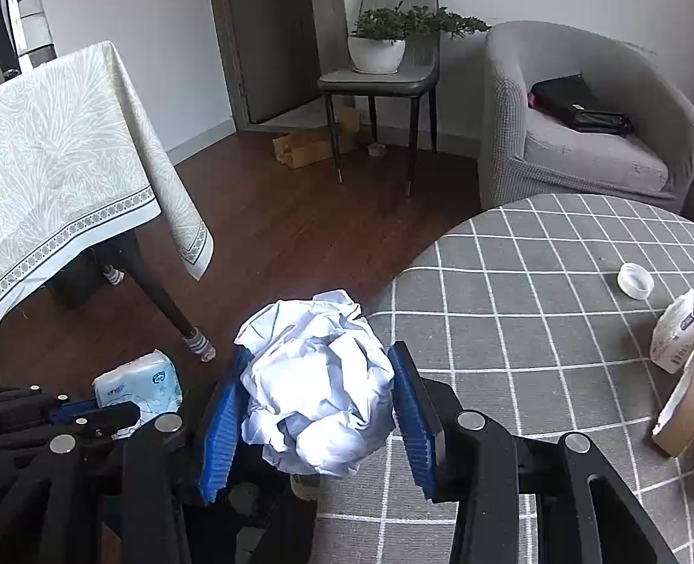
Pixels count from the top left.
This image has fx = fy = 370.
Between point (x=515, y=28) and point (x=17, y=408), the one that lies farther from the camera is point (x=515, y=28).
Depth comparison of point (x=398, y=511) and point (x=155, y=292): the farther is point (x=155, y=292).
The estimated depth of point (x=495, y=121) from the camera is 855 mm.
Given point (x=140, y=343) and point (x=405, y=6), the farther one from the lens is point (x=405, y=6).
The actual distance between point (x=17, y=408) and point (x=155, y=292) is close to 569 mm.
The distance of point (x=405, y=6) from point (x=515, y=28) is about 452 mm.
